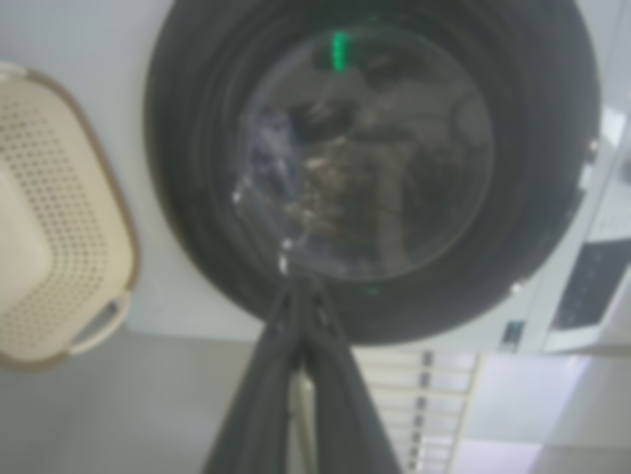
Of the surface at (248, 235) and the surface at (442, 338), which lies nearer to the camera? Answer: The surface at (248, 235).
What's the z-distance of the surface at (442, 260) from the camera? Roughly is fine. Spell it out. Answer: Fifteen inches.
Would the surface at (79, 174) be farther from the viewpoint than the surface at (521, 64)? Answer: Yes.
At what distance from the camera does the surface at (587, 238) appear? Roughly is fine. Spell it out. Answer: Fourteen inches.
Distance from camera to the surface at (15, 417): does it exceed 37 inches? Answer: No.
